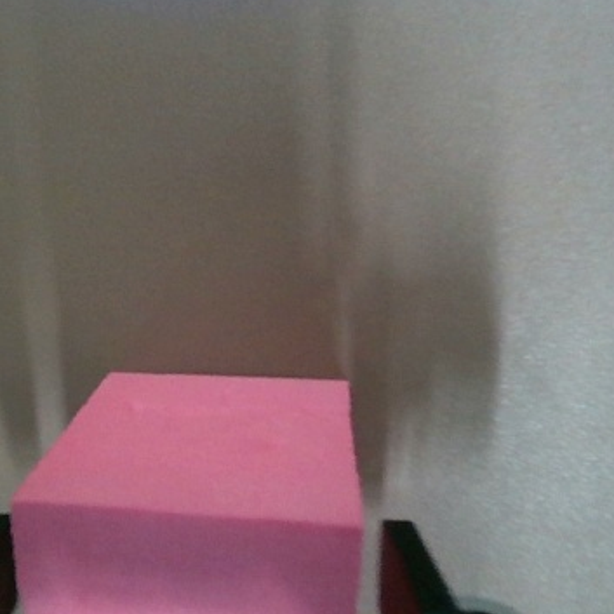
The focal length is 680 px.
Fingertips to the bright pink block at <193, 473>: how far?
around 2 in

